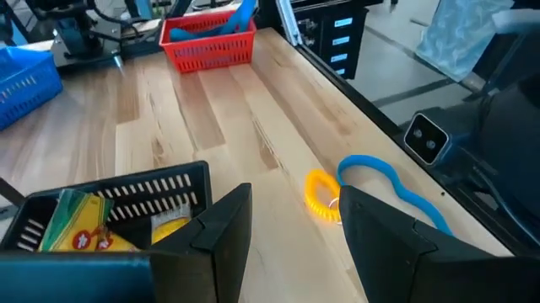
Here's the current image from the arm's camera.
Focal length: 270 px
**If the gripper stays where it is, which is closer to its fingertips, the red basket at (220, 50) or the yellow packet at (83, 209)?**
the yellow packet

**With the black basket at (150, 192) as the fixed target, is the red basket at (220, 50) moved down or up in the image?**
down

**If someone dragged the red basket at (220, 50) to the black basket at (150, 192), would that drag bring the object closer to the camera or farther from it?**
closer

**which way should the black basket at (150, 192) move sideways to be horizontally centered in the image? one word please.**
right

